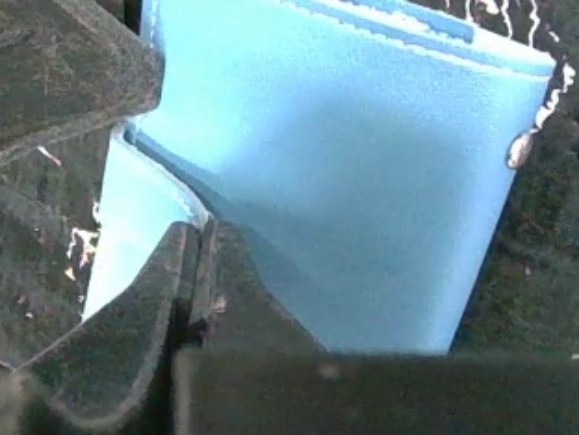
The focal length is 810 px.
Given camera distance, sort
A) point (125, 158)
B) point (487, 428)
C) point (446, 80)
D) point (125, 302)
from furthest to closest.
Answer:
point (125, 158) → point (446, 80) → point (125, 302) → point (487, 428)

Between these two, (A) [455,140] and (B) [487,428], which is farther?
(A) [455,140]

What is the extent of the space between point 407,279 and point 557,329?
0.034 m

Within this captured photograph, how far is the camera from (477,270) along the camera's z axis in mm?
149

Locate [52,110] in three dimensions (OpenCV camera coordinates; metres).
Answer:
(-0.044, -0.020, 0.145)

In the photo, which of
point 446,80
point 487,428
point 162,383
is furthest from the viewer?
point 446,80

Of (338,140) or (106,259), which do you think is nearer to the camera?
(338,140)

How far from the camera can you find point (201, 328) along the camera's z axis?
9.8 cm

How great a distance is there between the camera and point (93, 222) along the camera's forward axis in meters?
0.200

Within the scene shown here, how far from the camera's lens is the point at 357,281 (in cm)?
15.2

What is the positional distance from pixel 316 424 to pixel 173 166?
0.133m

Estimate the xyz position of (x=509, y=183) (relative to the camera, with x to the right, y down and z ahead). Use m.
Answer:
(0.037, -0.006, 0.140)

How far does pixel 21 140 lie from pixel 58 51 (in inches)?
0.70

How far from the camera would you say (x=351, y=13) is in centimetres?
13.5

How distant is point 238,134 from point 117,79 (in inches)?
0.99

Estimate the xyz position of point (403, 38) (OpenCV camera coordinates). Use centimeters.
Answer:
(1.9, -3.0, 13.3)

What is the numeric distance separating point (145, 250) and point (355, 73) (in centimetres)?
6.0

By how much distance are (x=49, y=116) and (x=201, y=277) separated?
0.051m

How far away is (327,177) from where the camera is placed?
14.8 cm

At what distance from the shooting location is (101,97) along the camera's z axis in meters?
0.150

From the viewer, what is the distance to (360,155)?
0.470 feet

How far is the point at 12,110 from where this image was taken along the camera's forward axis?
13.9cm

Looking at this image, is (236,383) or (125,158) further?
(125,158)
